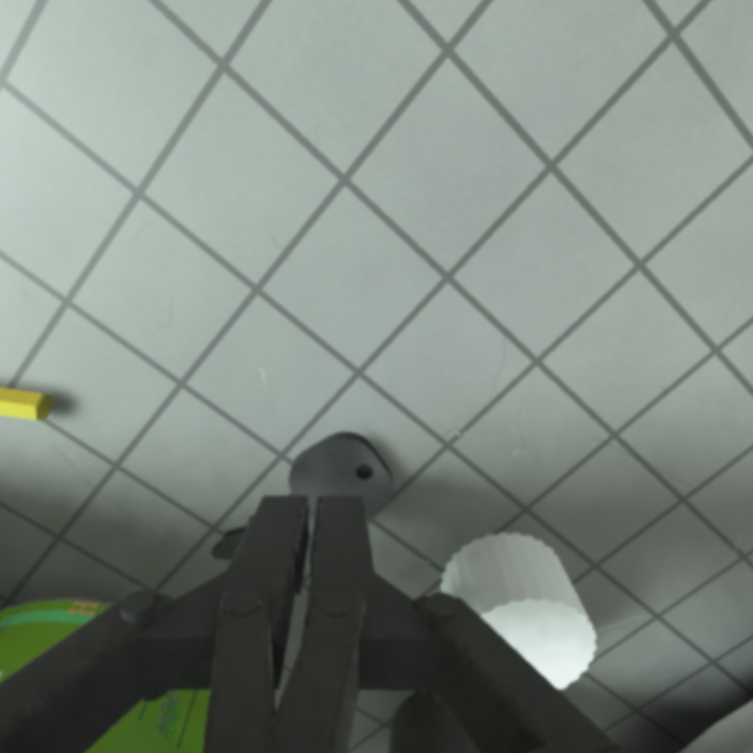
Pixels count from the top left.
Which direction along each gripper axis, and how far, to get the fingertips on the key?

3mm to the right, 3mm up and 11mm forward.

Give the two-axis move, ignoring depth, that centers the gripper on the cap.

Correction is 44mm to the right and 17mm down.

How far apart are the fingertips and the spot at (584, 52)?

98mm in a straight line.

